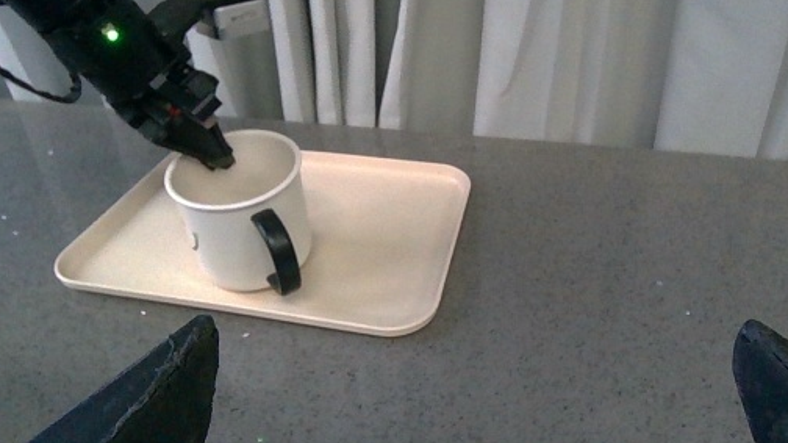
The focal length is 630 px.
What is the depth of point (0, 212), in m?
0.572
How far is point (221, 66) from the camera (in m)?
0.711
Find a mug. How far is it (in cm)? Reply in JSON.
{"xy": [243, 212], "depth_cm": 41.4}
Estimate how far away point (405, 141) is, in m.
0.683
